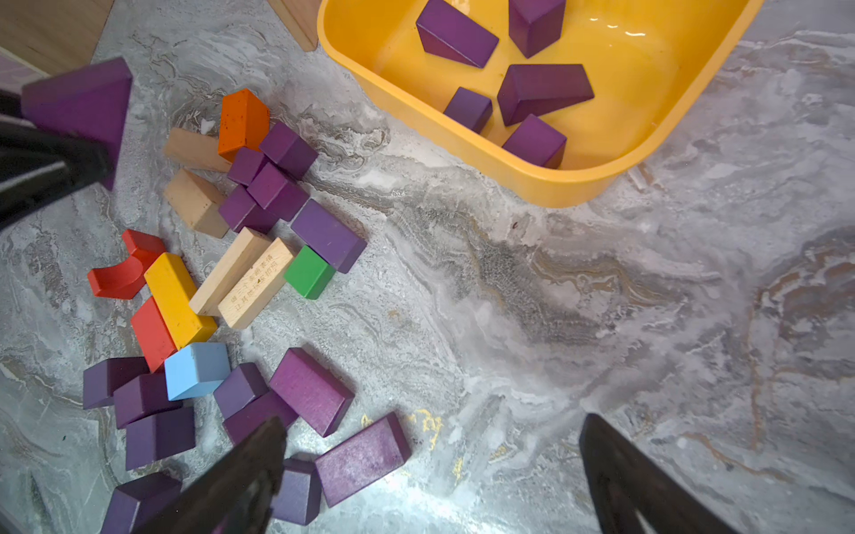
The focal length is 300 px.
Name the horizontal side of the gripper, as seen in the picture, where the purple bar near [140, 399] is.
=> Left.
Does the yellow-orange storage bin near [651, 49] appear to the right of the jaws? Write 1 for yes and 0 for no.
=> 1
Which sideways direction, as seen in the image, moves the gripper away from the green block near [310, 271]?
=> Right.
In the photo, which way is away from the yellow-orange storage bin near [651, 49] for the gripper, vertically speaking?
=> Down.
